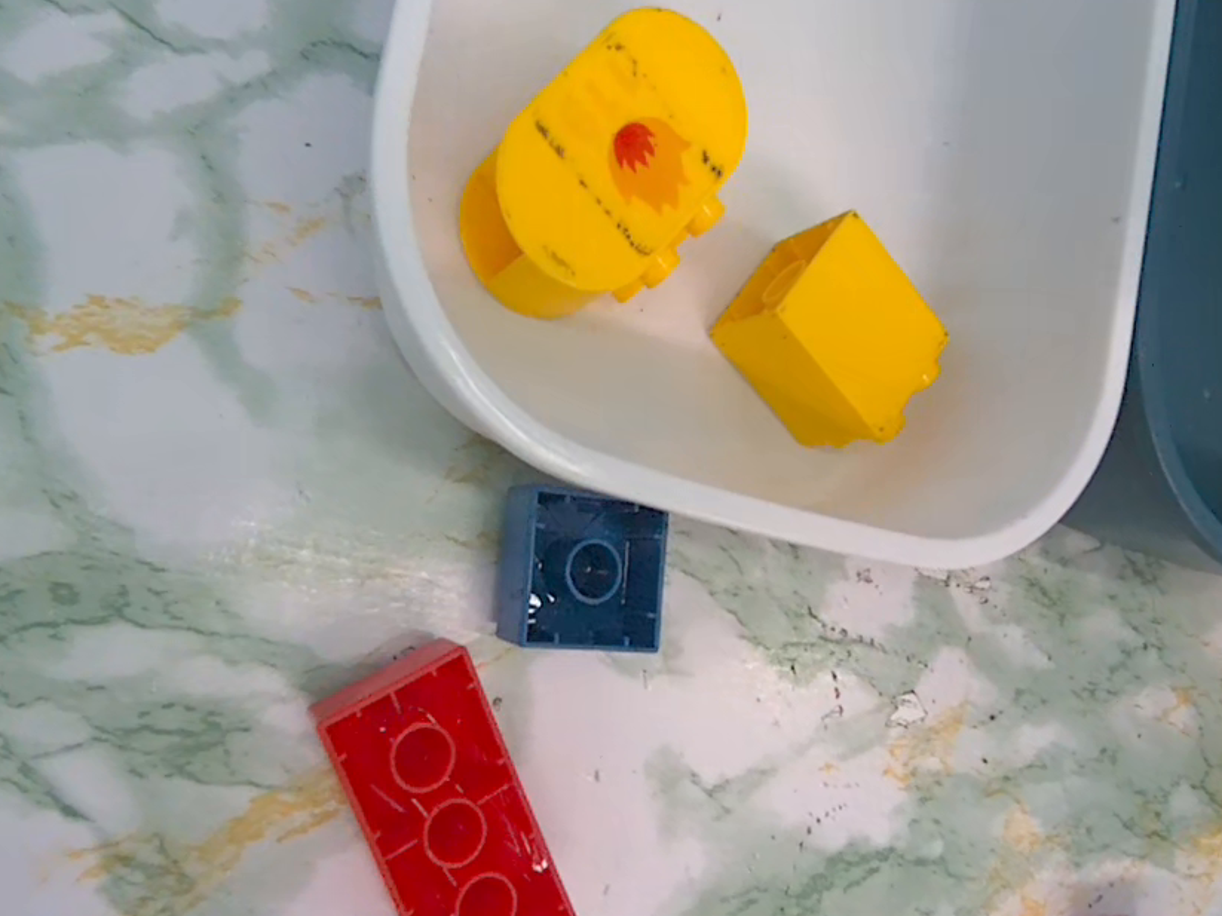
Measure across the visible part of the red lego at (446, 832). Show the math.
Physical size ≈ 3.2 cm
Edges: (378, 862), (526, 797)
Size in pixels = √((526 − 378)² + (862 − 797)²) = 162 px
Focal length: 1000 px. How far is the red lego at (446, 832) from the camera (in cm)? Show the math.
Depth = focal length × physical size ÷ size in pixels = 1000 × 3.2 ÷ 162 = 19.8 cm
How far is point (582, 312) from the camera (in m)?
0.236
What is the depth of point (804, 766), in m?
0.261
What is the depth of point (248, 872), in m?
0.207
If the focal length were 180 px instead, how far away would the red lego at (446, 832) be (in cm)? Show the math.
Depth = focal length × physical size ÷ size in pixels = 180 × 3.2 ÷ 162 = 3.6 cm
